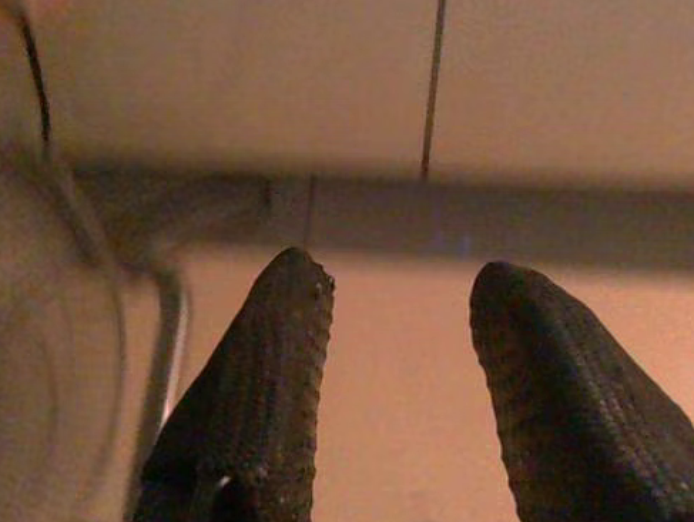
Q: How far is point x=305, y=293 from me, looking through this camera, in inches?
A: Close to 3 inches.
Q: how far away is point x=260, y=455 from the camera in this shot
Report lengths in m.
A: I'd estimate 0.06 meters.
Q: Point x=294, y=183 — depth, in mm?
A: Maybe 845 millimeters.
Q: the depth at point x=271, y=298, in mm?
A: Roughly 82 millimeters.
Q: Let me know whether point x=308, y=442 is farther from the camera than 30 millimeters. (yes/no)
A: Yes
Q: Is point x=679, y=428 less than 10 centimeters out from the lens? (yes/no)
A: Yes
